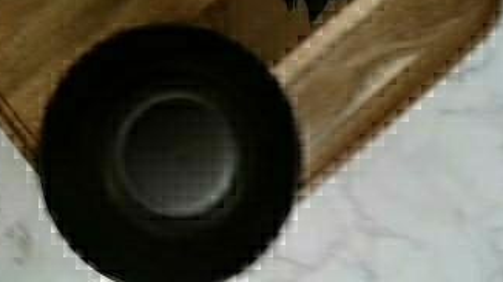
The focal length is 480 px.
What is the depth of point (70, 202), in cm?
31.3
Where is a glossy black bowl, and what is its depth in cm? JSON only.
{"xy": [170, 157], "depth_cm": 36.3}
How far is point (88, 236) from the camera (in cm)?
30.7
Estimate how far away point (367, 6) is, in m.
0.381
